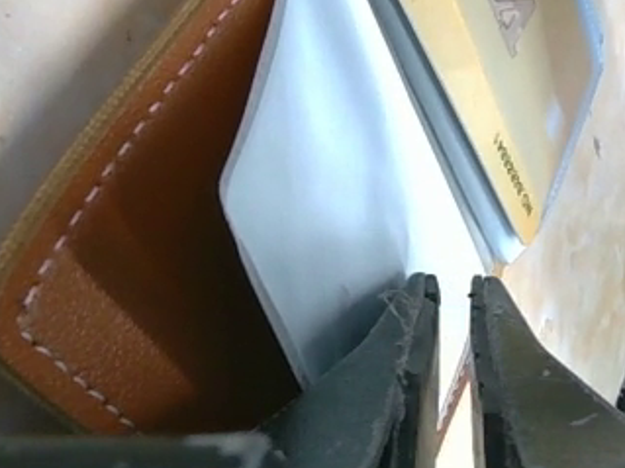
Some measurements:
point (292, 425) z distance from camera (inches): 3.4
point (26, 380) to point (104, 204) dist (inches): 0.8
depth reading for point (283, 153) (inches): 4.3
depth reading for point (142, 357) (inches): 3.9
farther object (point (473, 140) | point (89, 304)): point (473, 140)
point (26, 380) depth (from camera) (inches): 3.5
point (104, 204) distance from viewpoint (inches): 3.7
